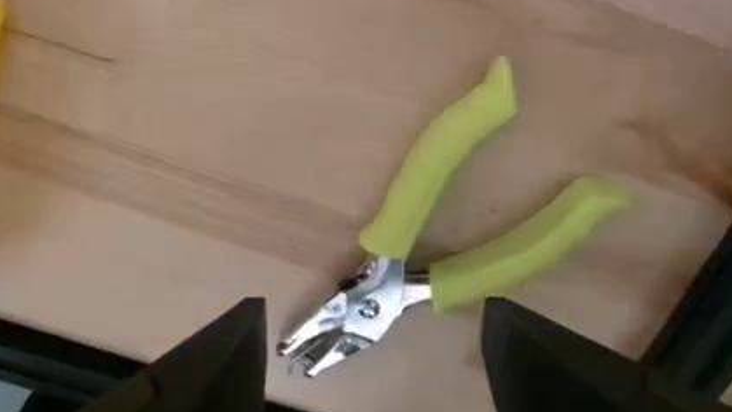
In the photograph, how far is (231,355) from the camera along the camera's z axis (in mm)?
77

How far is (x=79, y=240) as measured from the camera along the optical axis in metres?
0.209

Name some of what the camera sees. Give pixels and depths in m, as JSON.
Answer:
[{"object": "pliers", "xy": [516, 254], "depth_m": 0.190}]

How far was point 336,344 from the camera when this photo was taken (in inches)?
8.39

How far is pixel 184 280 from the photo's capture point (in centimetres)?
21.5

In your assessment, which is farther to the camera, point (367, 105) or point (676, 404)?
point (367, 105)

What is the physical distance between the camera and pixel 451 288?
0.647ft

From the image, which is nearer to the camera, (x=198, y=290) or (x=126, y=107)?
(x=126, y=107)

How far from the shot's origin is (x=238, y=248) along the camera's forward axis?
209mm

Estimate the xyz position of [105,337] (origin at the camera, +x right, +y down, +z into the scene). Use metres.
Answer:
(-0.107, 0.054, 0.225)

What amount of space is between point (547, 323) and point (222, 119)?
0.135 metres

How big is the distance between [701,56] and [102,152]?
200 millimetres

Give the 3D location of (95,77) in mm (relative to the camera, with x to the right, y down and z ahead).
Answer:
(-91, -43, 187)

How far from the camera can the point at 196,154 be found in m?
0.196

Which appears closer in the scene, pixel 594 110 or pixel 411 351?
pixel 594 110

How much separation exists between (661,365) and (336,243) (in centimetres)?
12.8

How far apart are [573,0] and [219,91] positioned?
11.5 centimetres

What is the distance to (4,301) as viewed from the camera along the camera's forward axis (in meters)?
0.220
